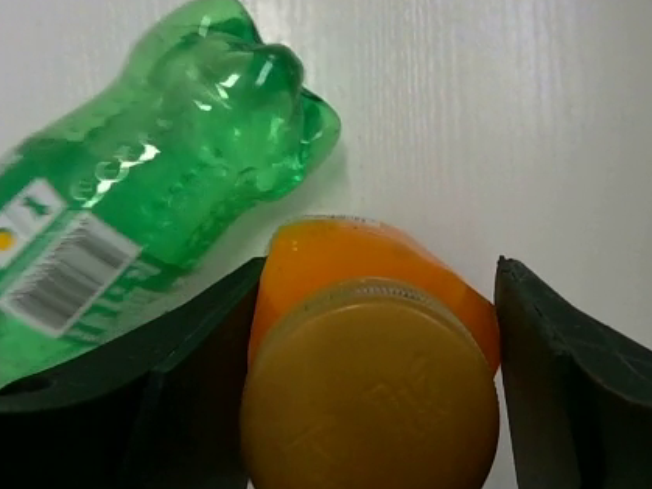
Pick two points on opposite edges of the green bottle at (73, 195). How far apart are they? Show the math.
Physical size ≈ 5.2 cm
Edges: (26, 140), (159, 295)
Size in pixels = sqrt((159 - 26)^2 + (295 - 140)^2) = 204 px
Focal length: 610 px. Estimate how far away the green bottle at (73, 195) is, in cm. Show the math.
Depth = focal length * physical size / size in pixels = 610 * 5.2 / 204 = 15.5 cm
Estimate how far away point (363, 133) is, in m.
0.217
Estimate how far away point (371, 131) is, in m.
0.218
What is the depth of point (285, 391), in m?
0.091
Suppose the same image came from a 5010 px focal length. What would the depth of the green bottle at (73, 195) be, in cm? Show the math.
Depth = focal length * physical size / size in pixels = 5010 * 5.2 / 204 = 127.7 cm
